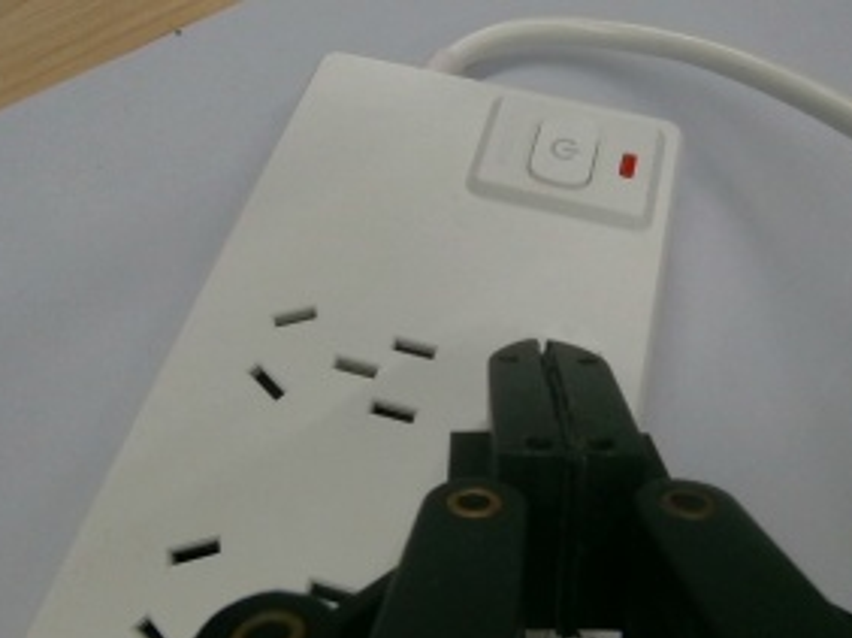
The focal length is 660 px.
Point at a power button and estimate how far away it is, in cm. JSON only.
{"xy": [560, 164], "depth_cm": 13.5}
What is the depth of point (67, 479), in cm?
13.3
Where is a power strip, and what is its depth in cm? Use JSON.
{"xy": [448, 234], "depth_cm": 13.0}
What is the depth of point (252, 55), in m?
0.184
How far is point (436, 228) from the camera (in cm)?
13.0
